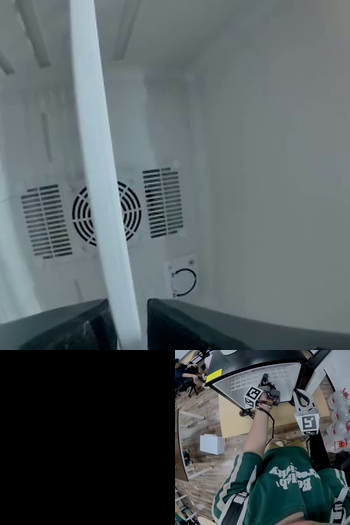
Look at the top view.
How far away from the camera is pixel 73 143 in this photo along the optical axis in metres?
0.19

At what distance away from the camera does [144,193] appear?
0.22 metres

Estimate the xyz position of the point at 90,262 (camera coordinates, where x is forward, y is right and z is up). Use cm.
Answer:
(18.8, -9.9, -10.5)

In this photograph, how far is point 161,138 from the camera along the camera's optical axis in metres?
0.24

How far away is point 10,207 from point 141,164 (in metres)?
0.17

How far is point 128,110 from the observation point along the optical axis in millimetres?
217

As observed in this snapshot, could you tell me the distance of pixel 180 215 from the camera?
0.808 ft

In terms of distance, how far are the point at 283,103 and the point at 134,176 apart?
0.17m

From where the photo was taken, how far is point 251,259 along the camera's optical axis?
0.18 meters

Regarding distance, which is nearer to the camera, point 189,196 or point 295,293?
point 295,293

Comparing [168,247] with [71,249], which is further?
[168,247]

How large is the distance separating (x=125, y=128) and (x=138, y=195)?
83 mm

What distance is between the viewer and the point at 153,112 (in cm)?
23.2

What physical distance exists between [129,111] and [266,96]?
145 millimetres

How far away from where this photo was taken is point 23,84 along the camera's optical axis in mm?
159

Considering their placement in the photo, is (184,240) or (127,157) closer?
(127,157)

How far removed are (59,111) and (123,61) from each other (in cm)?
9.5

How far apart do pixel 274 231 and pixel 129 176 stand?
0.538 ft

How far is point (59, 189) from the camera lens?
17.9 centimetres

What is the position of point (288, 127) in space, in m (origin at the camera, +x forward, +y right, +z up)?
(0.150, 0.094, 0.041)

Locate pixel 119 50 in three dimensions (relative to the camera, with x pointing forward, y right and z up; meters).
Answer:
(0.181, -0.052, 0.137)
